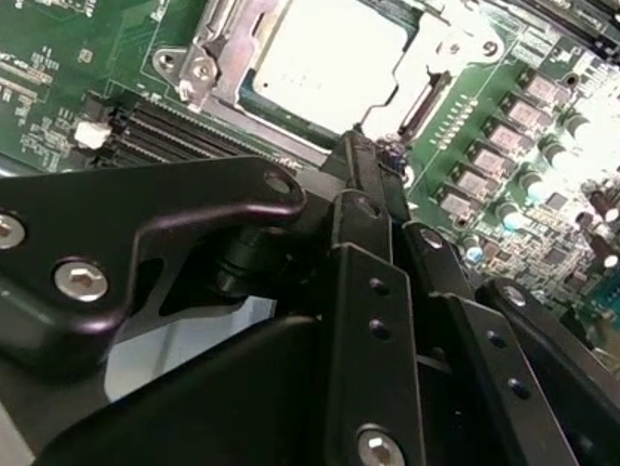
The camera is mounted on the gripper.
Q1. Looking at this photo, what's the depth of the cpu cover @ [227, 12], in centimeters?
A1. 18.4

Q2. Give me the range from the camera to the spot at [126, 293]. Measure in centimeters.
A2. 7.3

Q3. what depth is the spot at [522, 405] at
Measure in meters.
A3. 0.081

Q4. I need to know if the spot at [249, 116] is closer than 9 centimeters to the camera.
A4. no

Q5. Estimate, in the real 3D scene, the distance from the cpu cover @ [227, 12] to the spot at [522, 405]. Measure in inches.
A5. 5.9

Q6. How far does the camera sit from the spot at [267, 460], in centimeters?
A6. 6.7

